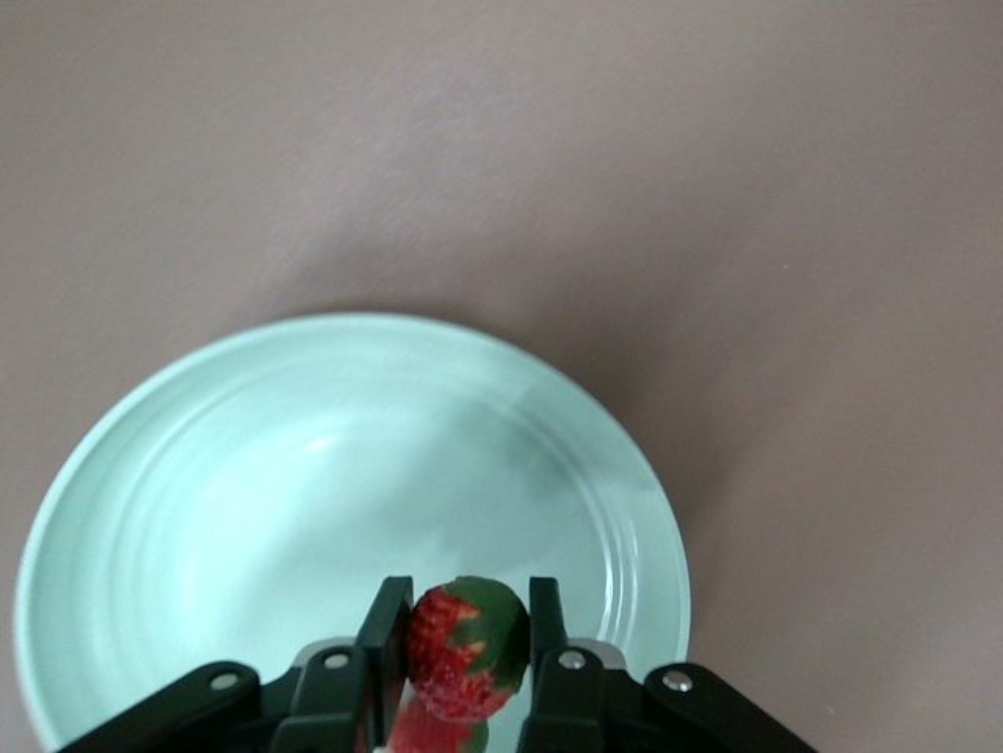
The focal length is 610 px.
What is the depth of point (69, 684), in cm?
18.2
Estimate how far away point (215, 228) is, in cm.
17.9
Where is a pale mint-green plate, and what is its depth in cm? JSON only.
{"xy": [311, 458], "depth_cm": 19.0}
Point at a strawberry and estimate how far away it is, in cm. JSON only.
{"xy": [467, 631], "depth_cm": 13.6}
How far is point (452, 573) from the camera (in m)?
0.20
